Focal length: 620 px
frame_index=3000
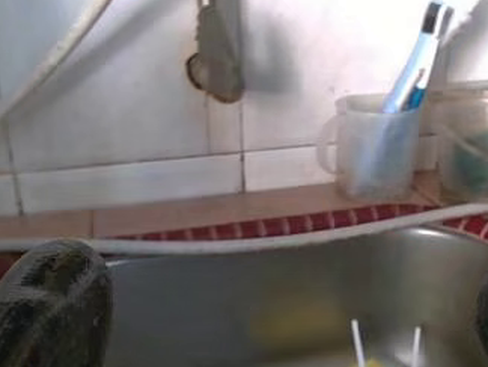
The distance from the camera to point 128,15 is 47.7 cm.
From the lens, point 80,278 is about 8.9 cm away.
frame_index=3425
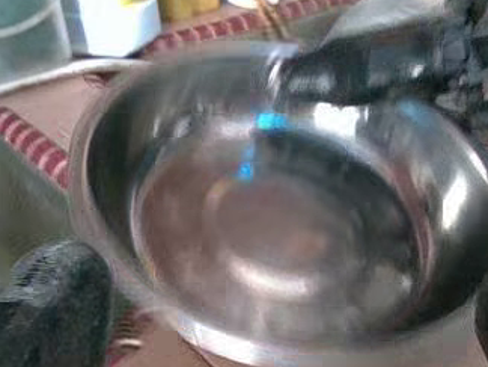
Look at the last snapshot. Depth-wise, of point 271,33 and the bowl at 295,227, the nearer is the bowl at 295,227.
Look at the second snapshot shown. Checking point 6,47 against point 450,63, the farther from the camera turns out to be point 6,47.
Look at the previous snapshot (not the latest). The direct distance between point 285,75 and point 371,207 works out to 13.4 cm.
